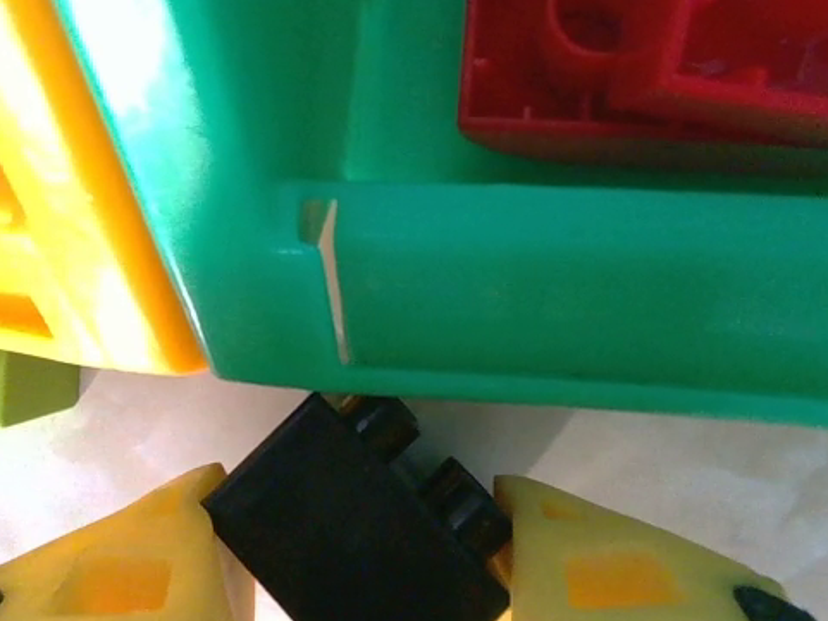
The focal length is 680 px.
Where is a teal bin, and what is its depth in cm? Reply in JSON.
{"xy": [572, 289], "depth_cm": 5.5}
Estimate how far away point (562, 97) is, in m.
0.07
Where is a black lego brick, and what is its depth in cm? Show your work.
Pixel: (339, 513)
Endpoints: (289, 616), (453, 461)
Size in pixels = sqrt((453 - 289)^2 + (616 - 461)^2) = 226 px
Real size: about 2.7 cm
Distance = focal length * real size / size in pixels = 680 * 2.7 / 226 = 8.1 cm
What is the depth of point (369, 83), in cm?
9.3
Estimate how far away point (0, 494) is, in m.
0.12
